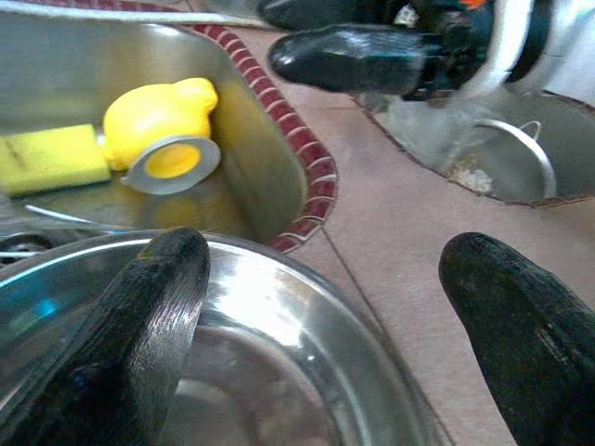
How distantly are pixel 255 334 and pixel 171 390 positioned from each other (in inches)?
2.83

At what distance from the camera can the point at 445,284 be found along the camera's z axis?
0.099m

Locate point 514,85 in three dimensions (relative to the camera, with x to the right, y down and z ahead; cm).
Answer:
(10.6, -6.8, 18.5)

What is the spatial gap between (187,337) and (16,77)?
1.249 ft

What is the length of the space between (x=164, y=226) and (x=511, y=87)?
0.307m

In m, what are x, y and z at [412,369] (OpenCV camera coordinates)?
(0.045, 0.059, 0.152)

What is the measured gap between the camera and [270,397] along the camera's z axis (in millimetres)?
131

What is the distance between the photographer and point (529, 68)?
0.171 metres

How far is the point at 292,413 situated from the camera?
129 millimetres

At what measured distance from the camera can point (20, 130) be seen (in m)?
0.371

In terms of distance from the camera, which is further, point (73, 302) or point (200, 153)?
point (200, 153)

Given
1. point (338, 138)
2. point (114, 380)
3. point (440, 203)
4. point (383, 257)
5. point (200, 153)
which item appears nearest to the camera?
point (114, 380)

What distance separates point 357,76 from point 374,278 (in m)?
0.092

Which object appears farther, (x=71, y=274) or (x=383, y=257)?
(x=383, y=257)

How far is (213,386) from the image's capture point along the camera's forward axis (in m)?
0.128

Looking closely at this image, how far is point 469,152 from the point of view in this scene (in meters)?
0.570

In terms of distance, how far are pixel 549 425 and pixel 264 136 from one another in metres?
0.268

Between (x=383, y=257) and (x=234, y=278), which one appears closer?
(x=234, y=278)

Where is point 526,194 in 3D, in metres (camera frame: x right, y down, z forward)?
(0.326, -0.041, 0.540)

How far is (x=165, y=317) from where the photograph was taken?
7.1 cm

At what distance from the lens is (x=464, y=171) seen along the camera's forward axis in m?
0.564

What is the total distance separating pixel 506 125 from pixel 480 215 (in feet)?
1.190

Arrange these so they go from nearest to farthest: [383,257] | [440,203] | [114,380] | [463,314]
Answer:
[114,380], [463,314], [383,257], [440,203]
